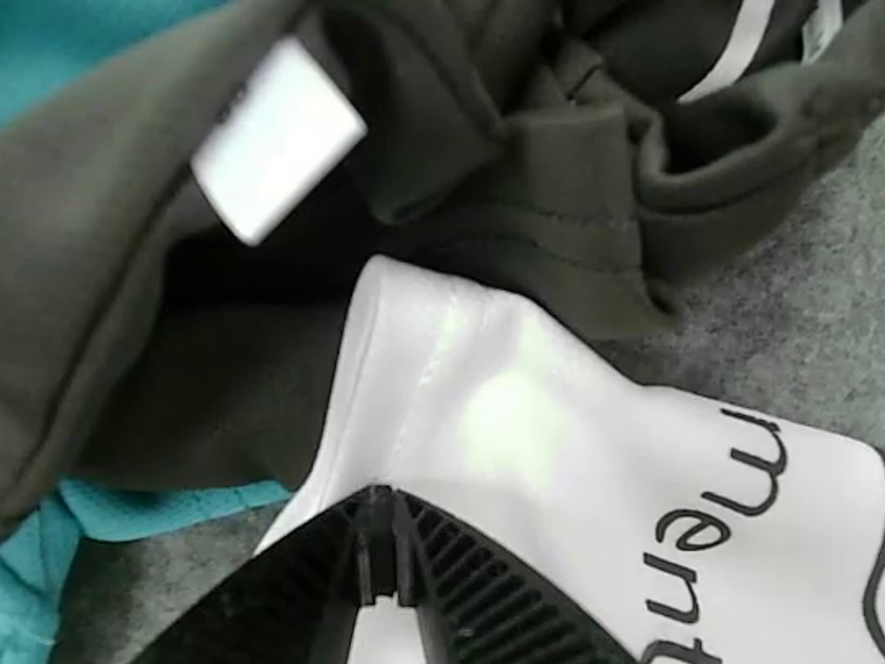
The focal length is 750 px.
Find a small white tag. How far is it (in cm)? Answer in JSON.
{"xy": [292, 123], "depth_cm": 7.0}
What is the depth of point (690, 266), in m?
0.097
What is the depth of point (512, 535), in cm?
13.5
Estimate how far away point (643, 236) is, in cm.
9.5
